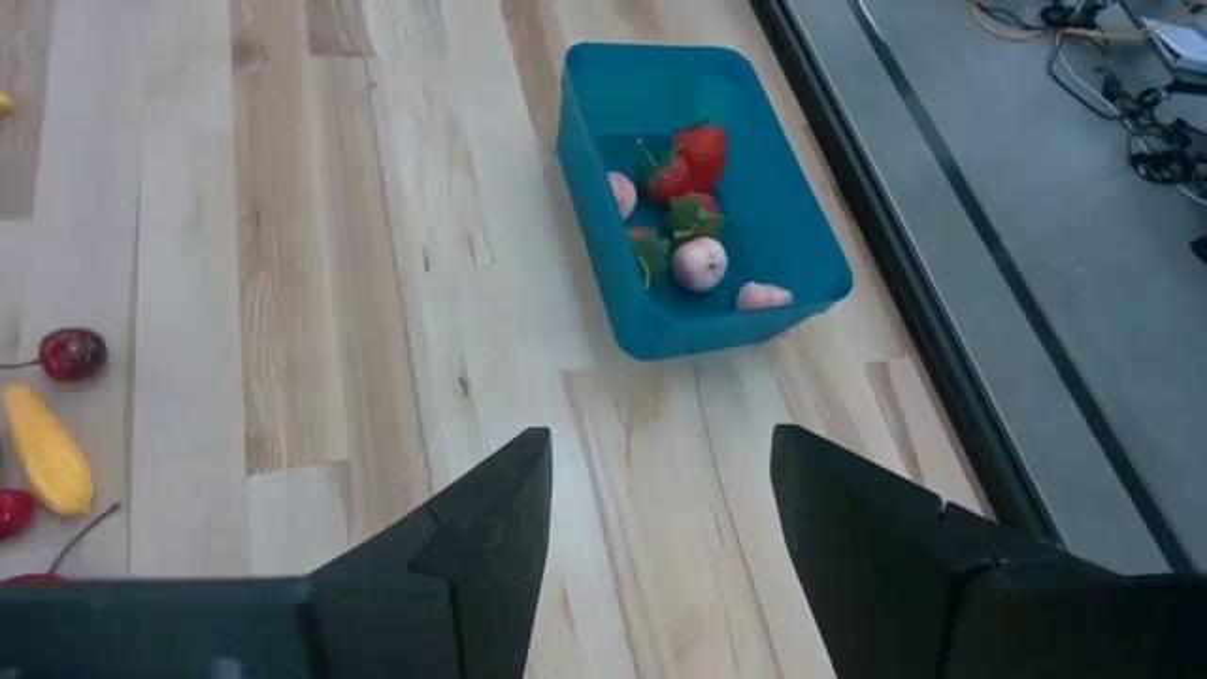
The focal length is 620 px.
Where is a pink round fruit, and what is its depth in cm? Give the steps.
Location: (702, 261)
Edges: (674, 264), (727, 264)
Apparent span = 727 - 674 = 53 px
Actual span ≈ 3.1 cm
Depth = focal length * actual span / apparent span = 620 * 3.1 / 53 = 36.3 cm
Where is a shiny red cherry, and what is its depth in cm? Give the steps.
Location: (72, 351)
Edges: (72, 329), (72, 381)
Apparent span = 381 - 329 = 52 px
Actual span ≈ 2.3 cm
Depth = focal length * actual span / apparent span = 620 * 2.3 / 52 = 27.4 cm
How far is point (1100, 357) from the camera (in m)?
1.706
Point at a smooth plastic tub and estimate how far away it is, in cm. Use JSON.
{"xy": [644, 91], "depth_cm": 39.7}
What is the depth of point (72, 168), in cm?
31.2
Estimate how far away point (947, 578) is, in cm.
6.0
